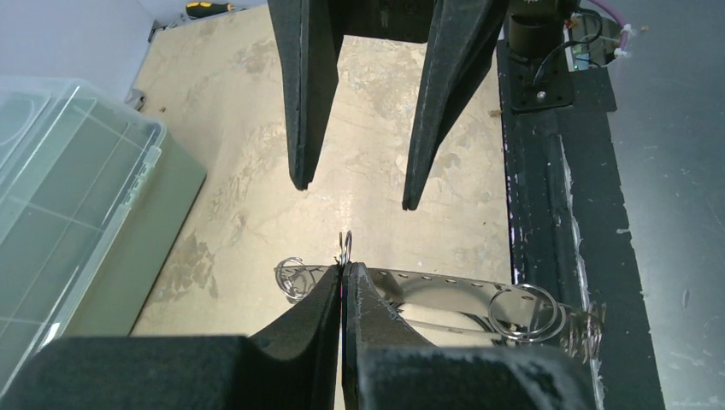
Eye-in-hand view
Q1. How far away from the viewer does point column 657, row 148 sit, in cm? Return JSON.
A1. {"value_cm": 38.2}

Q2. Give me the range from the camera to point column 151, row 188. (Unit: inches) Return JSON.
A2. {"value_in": 18.6}

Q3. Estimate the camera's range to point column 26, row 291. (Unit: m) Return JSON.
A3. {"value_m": 0.374}

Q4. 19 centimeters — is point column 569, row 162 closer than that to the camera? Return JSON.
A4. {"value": false}

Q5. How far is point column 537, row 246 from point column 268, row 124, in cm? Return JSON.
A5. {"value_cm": 42.8}

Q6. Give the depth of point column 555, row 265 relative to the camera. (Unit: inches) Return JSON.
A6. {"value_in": 14.6}

